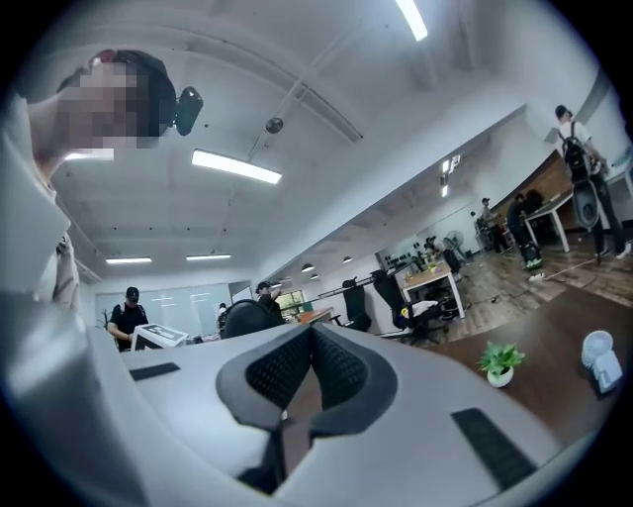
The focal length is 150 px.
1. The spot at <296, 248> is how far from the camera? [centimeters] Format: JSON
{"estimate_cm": 370.0}
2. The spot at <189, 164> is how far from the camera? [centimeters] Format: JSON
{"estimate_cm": 192.4}
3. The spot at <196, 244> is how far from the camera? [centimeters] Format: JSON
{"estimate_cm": 413.1}
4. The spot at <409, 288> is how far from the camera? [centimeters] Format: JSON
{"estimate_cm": 199.9}
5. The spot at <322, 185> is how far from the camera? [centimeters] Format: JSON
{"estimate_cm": 302.0}
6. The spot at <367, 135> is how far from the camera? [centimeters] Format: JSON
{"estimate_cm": 224.0}
